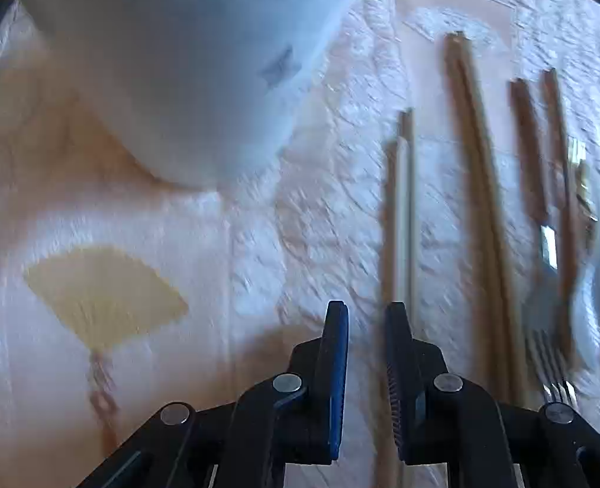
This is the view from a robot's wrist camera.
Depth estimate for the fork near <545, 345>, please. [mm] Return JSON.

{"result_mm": 144}

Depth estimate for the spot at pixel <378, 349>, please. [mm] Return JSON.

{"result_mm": 139}

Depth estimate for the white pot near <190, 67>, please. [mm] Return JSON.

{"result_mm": 79}

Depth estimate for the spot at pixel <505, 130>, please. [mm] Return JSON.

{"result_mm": 189}

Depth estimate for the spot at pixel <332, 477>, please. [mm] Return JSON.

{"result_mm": 119}

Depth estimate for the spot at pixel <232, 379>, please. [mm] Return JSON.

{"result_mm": 130}

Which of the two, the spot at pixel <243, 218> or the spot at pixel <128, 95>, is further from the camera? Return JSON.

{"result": "spot at pixel <243, 218>"}

